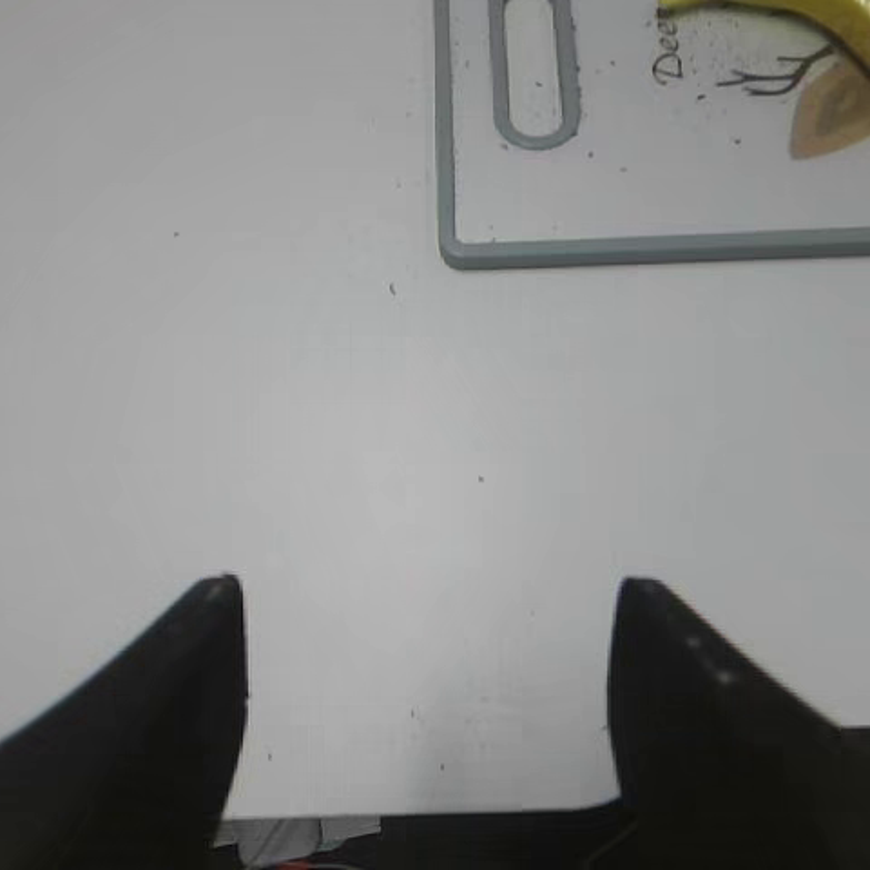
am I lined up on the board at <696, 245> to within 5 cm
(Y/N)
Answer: N
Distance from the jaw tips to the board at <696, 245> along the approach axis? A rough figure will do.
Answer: 29 cm
